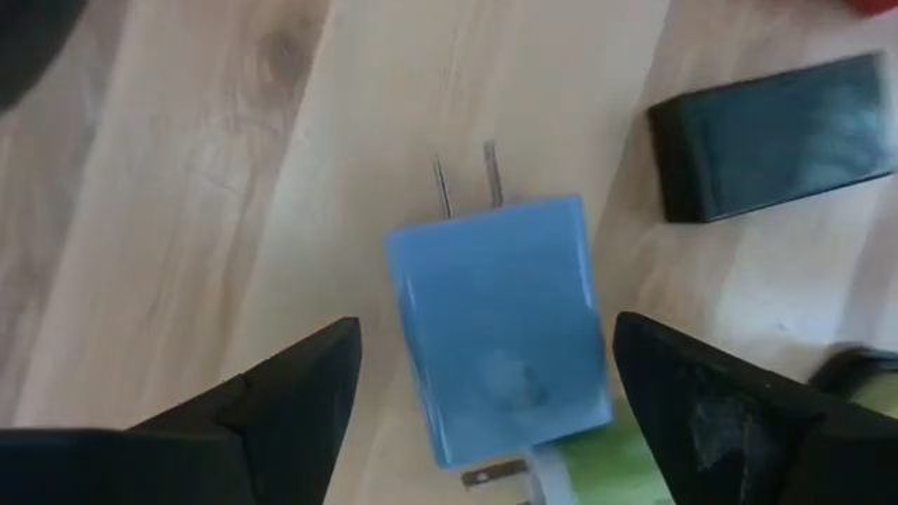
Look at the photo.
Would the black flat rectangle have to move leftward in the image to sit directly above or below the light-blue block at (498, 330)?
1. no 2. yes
2
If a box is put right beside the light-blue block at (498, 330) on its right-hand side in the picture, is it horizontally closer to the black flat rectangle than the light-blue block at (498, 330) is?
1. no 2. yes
2
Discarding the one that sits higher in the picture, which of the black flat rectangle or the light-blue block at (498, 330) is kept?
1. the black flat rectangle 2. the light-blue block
2
